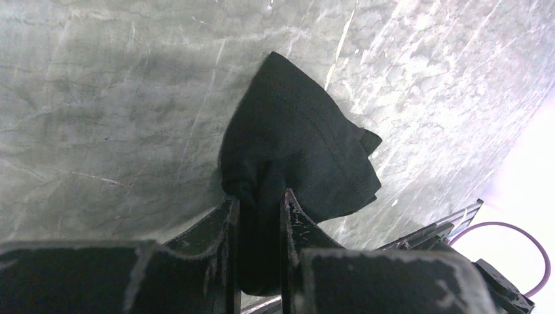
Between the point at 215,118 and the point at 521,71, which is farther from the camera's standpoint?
the point at 521,71

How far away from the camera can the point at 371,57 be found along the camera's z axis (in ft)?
0.55

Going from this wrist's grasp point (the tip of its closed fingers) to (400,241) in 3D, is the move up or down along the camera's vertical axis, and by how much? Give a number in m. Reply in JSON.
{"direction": "down", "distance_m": 0.098}

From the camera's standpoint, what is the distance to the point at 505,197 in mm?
612

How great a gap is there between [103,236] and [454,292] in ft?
0.42

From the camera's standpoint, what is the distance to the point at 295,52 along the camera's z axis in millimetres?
132

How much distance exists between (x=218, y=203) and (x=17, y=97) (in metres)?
0.09

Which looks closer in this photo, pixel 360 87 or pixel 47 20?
pixel 47 20

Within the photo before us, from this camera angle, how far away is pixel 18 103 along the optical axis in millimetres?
82

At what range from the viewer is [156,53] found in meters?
0.10

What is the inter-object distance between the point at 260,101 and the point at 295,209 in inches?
2.08

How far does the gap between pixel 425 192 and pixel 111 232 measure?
0.35 meters

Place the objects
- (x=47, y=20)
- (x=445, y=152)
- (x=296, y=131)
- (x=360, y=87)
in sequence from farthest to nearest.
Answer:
(x=445, y=152) → (x=360, y=87) → (x=296, y=131) → (x=47, y=20)

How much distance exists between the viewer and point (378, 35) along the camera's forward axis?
0.528ft

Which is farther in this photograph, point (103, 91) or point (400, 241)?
point (400, 241)

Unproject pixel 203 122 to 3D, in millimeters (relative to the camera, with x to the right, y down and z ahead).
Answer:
(-31, -16, 122)

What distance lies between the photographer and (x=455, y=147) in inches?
13.41

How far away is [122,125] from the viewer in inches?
4.03

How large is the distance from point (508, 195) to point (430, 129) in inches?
19.77

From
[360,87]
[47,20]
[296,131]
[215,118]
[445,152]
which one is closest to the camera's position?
[47,20]

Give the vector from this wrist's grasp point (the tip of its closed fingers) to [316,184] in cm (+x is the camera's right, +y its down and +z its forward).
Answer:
(3.1, -0.1, 3.1)

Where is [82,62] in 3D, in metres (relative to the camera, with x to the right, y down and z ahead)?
(-0.060, -0.030, 0.086)

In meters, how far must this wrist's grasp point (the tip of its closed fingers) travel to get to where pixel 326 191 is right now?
0.06

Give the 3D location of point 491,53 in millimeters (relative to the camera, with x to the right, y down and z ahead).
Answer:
(208, -101, 270)

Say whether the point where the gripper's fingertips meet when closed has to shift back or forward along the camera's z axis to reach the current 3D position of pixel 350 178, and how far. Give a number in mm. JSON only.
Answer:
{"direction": "forward", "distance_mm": 54}

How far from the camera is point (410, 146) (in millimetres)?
261

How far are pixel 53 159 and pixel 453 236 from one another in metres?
0.73
